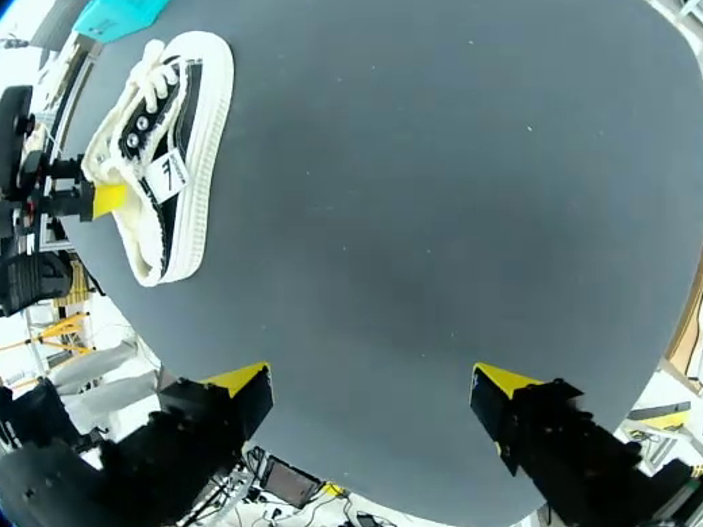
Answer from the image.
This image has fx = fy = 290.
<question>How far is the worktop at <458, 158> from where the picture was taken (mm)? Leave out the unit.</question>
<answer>174</answer>
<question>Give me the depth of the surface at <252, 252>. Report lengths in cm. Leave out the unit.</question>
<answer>22.6</answer>
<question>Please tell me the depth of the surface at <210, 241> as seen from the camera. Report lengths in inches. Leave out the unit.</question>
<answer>9.4</answer>
